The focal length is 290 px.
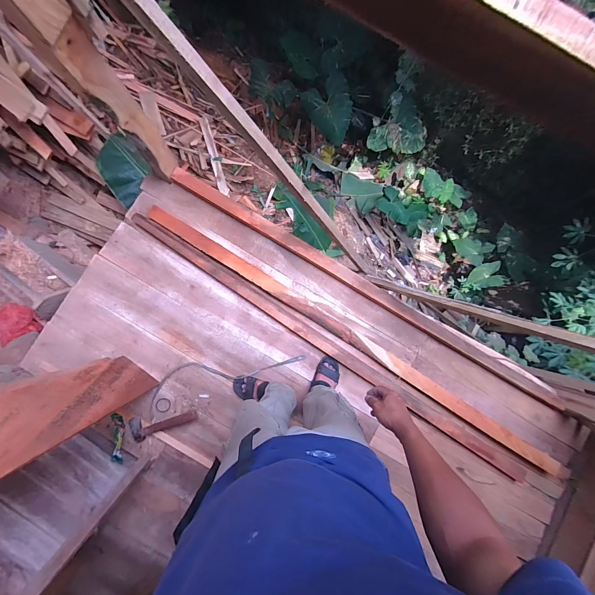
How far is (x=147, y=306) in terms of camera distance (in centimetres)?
130.5

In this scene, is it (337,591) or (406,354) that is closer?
(337,591)

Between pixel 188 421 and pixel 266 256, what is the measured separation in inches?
31.49

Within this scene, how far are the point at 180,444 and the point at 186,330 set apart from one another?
49.3 centimetres

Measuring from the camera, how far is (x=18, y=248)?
56.90 inches

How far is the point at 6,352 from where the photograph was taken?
4.246 ft

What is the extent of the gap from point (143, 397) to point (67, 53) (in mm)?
1173

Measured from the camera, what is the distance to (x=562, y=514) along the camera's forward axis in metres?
1.409

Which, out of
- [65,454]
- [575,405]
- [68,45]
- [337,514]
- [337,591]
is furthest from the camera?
[575,405]

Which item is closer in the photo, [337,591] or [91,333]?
[337,591]

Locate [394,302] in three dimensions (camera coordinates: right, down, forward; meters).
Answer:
(0.447, 0.021, 1.349)

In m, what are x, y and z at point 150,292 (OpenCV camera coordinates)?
(-0.660, -0.021, 1.315)

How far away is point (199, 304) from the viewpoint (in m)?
1.313

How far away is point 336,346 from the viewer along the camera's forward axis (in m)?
1.301

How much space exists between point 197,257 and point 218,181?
5.195 ft

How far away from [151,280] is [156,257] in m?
0.103

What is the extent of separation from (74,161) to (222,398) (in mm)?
2127

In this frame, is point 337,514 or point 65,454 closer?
point 337,514

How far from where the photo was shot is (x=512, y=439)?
4.455ft

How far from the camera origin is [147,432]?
1.258m

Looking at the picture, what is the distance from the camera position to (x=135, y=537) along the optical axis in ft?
3.946

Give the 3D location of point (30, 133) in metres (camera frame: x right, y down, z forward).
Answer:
(-1.753, -1.075, 1.927)

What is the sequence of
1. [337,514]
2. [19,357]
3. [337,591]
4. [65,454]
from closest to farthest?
1. [337,591]
2. [337,514]
3. [65,454]
4. [19,357]
